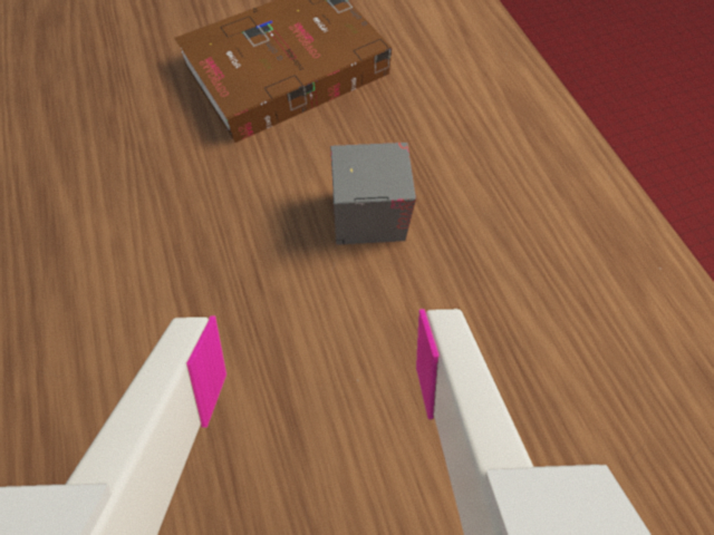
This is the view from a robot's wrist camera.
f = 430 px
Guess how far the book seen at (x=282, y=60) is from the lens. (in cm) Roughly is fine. 45 cm
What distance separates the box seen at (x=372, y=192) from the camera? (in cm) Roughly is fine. 34 cm
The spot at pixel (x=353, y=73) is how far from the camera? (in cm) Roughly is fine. 46 cm
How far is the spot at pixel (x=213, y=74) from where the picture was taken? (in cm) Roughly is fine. 44 cm
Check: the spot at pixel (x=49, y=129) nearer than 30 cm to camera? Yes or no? no
